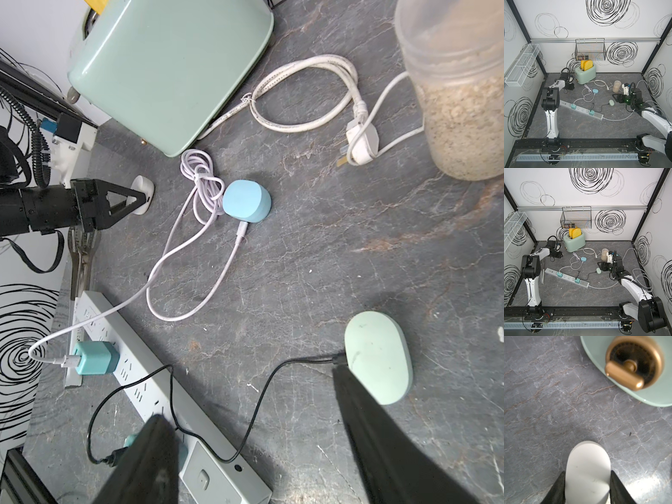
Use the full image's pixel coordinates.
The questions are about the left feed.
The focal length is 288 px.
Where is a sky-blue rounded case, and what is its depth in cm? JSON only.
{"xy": [246, 199], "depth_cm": 33.4}
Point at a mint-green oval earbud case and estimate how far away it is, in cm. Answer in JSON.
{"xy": [377, 362], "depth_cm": 21.7}
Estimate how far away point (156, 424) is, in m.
0.081
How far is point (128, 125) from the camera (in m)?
0.392
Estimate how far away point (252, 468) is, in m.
0.256
